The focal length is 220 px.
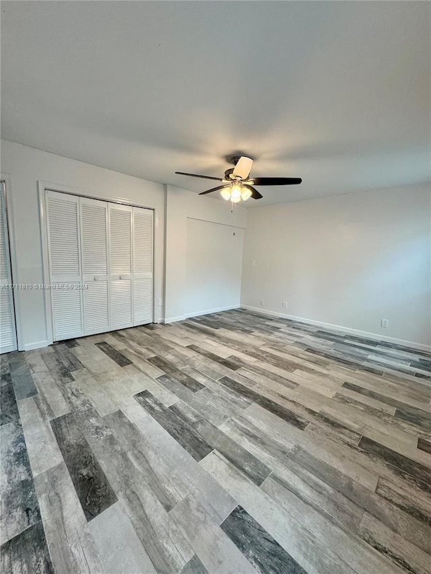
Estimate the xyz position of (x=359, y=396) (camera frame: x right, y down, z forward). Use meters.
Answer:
(1.45, 1.11, 2.27)

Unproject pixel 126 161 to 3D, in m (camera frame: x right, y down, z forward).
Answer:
(-1.19, -1.67, 3.00)

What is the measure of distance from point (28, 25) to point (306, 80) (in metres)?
1.64

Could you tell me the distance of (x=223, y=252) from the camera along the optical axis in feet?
17.5

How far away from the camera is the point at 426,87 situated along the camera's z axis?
4.98 feet

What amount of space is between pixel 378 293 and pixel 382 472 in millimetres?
3103

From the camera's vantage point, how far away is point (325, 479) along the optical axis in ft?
4.60

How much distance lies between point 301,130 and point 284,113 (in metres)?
0.32

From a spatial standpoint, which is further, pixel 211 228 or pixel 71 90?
pixel 211 228

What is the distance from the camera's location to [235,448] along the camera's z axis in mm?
1588

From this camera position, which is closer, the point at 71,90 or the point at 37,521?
the point at 37,521

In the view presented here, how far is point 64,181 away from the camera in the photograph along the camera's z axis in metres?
2.96

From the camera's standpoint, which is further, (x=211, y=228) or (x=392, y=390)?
(x=211, y=228)

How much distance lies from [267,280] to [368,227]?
2.20 metres

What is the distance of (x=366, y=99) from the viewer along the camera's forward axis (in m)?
1.64

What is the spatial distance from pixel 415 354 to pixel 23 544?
4.47 m

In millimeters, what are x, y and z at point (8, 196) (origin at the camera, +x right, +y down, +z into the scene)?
(-2410, -1058, 2613)

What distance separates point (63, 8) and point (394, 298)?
477 cm

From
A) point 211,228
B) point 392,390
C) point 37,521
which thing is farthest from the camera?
point 211,228

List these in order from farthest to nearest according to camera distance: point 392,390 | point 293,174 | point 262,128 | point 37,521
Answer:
point 293,174, point 392,390, point 262,128, point 37,521

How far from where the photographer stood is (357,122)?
192 centimetres

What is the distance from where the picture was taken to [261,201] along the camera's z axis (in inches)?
186

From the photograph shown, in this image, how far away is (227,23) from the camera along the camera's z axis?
3.77 feet
